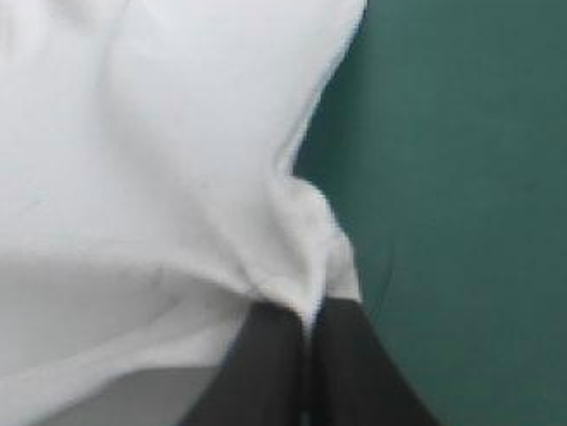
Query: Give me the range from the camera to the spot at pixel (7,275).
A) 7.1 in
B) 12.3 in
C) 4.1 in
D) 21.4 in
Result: B)
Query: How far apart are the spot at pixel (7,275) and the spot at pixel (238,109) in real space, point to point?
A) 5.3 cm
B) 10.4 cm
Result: B)
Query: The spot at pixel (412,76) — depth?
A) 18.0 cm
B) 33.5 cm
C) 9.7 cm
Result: B)
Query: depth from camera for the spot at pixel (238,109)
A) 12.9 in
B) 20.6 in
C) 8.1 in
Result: A)
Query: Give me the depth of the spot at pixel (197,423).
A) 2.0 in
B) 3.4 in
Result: B)
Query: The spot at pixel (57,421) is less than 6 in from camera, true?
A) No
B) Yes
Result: A)
